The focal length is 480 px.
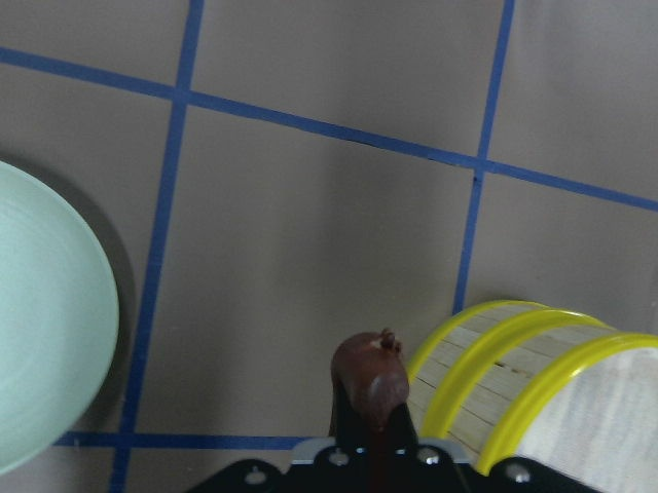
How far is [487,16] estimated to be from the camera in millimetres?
403

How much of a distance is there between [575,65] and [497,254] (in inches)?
7.52

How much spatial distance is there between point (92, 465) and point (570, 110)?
48.2cm

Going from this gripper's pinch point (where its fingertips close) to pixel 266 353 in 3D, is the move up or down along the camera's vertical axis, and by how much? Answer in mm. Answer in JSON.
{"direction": "down", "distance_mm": 22}

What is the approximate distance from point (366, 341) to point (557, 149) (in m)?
0.35

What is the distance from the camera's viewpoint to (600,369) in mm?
329

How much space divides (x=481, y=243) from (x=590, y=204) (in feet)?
0.41

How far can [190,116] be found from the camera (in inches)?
12.98

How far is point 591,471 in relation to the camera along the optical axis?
343 mm

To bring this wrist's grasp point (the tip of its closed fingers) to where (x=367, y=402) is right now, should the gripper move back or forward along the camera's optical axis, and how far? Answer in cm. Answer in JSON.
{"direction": "back", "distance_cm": 1.9}

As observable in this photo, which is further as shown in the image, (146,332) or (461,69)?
(461,69)

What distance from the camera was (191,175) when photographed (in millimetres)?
332

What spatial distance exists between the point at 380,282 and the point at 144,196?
18.7cm

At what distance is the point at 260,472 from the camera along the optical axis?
106mm

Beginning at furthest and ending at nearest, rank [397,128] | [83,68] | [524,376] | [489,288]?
[489,288] > [397,128] > [83,68] > [524,376]

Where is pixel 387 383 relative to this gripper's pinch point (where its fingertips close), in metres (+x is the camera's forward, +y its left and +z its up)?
(-0.016, -0.004, 0.017)

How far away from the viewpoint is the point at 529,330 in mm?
323

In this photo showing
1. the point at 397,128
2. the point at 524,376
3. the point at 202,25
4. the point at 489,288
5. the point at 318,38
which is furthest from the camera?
the point at 489,288

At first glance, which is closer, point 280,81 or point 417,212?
point 280,81

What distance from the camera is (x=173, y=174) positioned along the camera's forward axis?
327 millimetres

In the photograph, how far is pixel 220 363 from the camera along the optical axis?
1.127ft

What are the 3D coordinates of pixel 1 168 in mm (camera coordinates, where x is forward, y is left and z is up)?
(281, 197, 46)

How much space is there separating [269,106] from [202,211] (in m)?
0.09

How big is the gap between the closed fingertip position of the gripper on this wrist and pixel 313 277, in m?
0.21

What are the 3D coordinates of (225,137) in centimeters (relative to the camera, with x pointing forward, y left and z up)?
(33.8, 7.7, 7.7)

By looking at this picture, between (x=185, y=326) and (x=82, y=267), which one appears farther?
(x=185, y=326)

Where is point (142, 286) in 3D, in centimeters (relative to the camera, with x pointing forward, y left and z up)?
(32.4, 13.0, -2.8)
